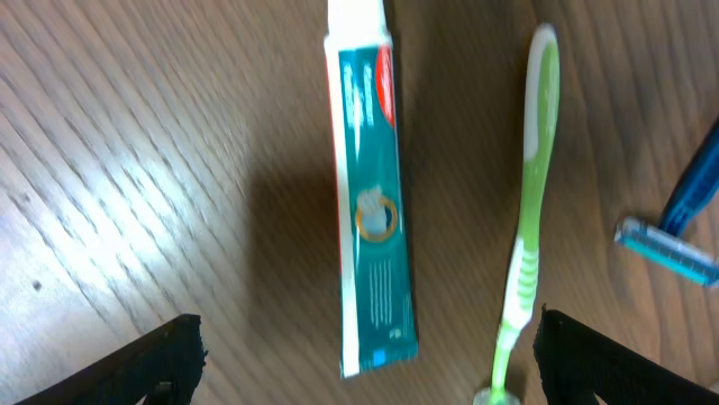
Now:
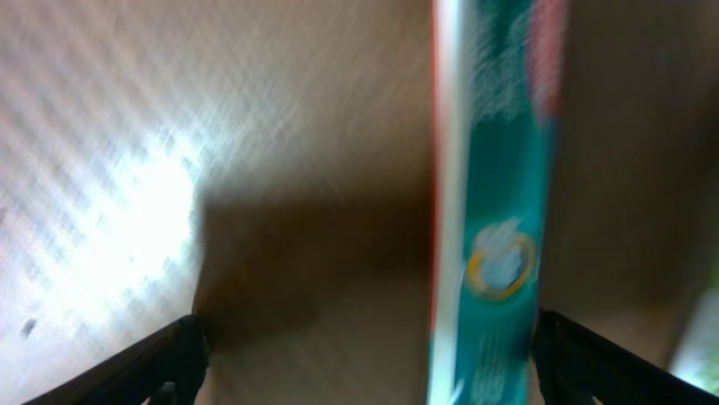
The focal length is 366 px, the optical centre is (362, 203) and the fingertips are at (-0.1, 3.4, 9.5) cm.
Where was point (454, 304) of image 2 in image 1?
[350, 247]
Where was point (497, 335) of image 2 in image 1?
[380, 268]
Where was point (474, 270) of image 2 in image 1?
[359, 222]
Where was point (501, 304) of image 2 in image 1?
[381, 245]
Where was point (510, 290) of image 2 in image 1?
[384, 236]
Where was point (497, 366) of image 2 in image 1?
[384, 292]
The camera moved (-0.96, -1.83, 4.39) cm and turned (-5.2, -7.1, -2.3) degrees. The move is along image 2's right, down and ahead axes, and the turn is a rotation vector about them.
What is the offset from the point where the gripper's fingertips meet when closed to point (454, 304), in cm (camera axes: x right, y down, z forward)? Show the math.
In image 1: (350, 247)
Lens distortion: small
Without the rotation = (350, 247) rotated by (5.2, 7.1, 2.3) degrees = (394, 214)
Parallax in y = 214 - 304 = -90 px
Pixels from centre = 214 - 203 = 11 px
Depth = (focal length * move down - pixels from centre * move ahead) / parallax = (366 * (-1.83) - 11 * 4.39) / (-90) = (-669.78 - 48.29) / (-90) = -718.07 / (-90) = 8.0 cm
Right of the camera = (x - centre x) * depth / focal length = (454 - 362) * 8.0 / 366 = 2.0 cm
Down from the camera = (y - centre y) * depth / focal length = (304 - 203) * 8.0 / 366 = 2.2 cm
Offset = (right, down, depth) - fingertips = (2.0, 2.2, 8.0) - (-0.1, 3.4, 9.5) = (2.1, -1.2, -1.5) cm
If I closed now, would that point be between the fingertips? maybe
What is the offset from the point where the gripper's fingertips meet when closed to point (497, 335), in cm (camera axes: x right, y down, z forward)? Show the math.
In image 1: (380, 268)
Lens distortion: small
Without the rotation = (380, 268) rotated by (5.2, 7.1, 2.3) degrees = (424, 236)
Parallax in y = 236 - 335 = -99 px
Pixels from centre = 236 - 203 = 33 px
Depth = (focal length * move down - pixels from centre * move ahead) / parallax = (366 * (-1.83) - 33 * 4.39) / (-99) = (-669.78 - 144.87) / (-99) = -814.65 / (-99) = 8.2 cm
Right of the camera = (x - centre x) * depth / focal length = (497 - 362) * 8.2 / 366 = 3.0 cm
Down from the camera = (y - centre y) * depth / focal length = (335 - 203) * 8.2 / 366 = 3.0 cm
Offset = (right, down, depth) - fingertips = (3.0, 3.0, 8.2) - (-0.1, 3.4, 9.5) = (3.1, -0.4, -1.3) cm
If I closed now, would that point be between the fingertips? maybe
